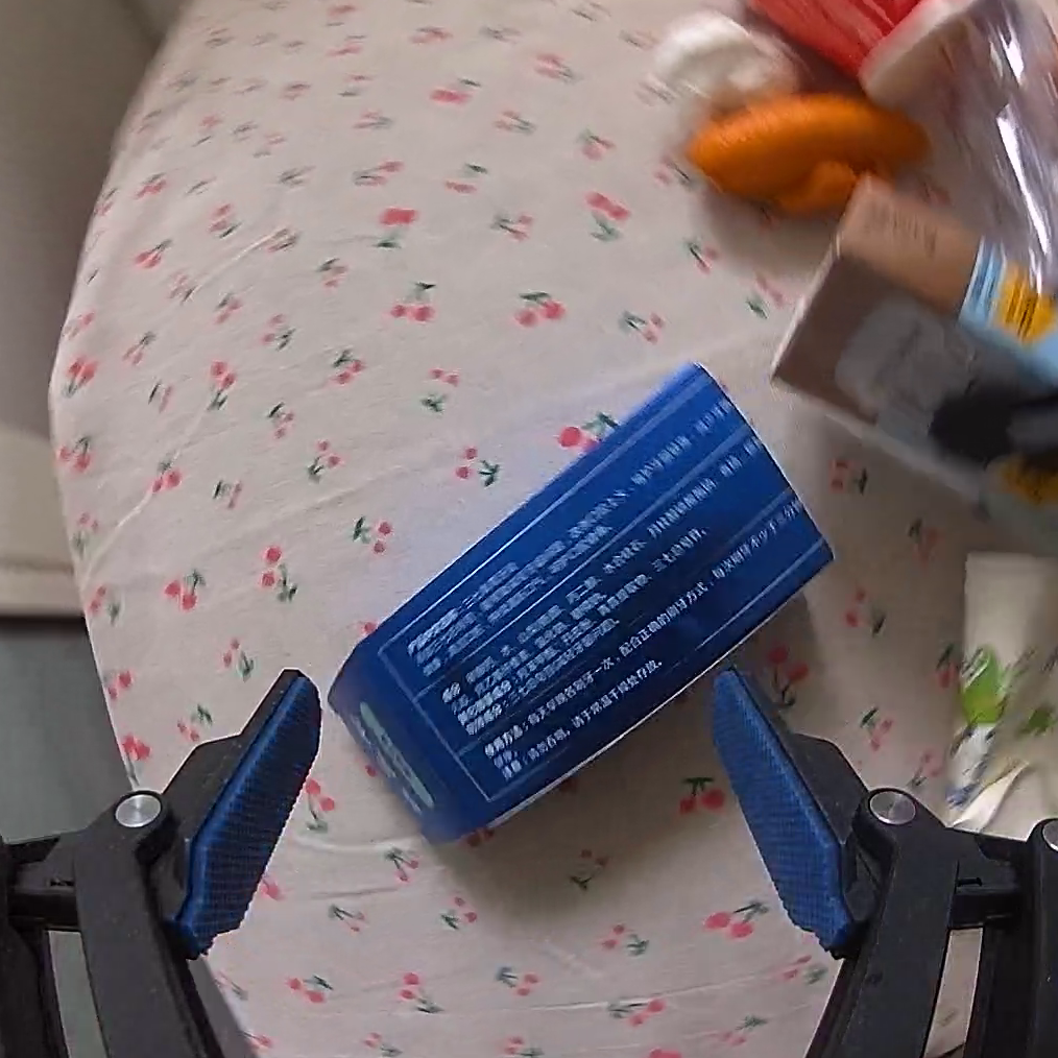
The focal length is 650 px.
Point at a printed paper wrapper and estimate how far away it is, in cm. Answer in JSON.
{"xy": [1040, 682], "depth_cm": 12.2}
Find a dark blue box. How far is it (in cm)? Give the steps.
Pixel: (581, 599)
Edge pixels: (500, 523), (657, 710)
Apparent size = sqrt((657 - 500)**2 + (710 - 523)**2) = 244 px
Real size ~ 5.6 cm
Distance = focal length * real size / apparent size = 650 * 5.6 / 244 = 14.9 cm
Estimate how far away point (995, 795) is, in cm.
12.1
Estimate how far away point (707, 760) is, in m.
0.168
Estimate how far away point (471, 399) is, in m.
0.197
